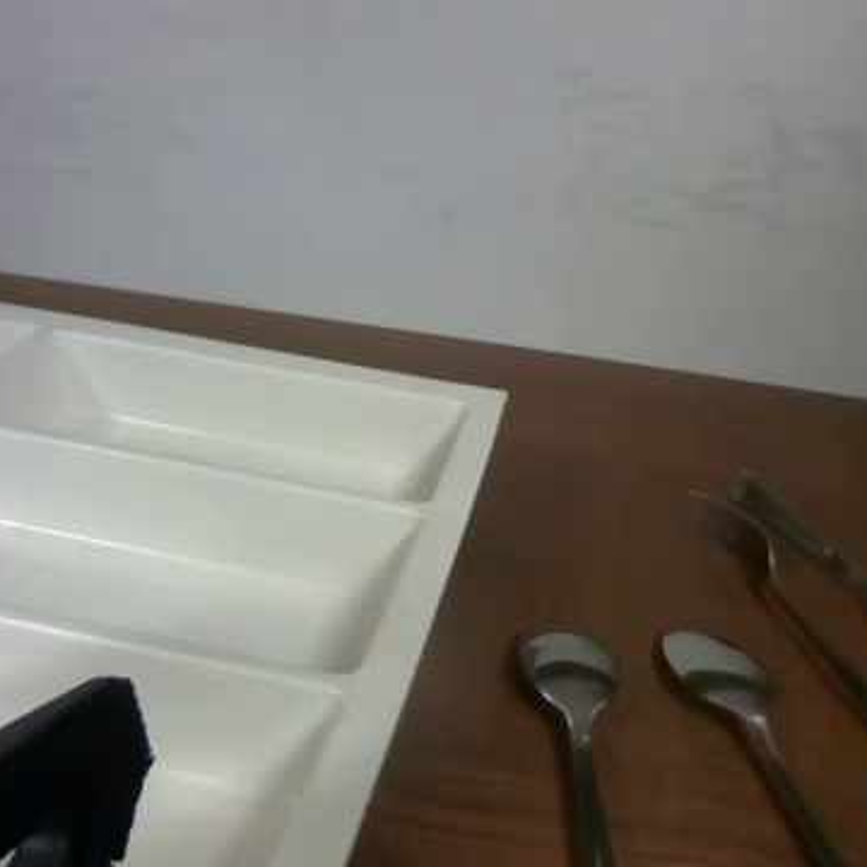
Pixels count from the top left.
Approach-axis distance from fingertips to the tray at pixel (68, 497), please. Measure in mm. 242 millimetres
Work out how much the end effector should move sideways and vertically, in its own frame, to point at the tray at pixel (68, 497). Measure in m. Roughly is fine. left by 0.21 metres, then down by 0.11 metres
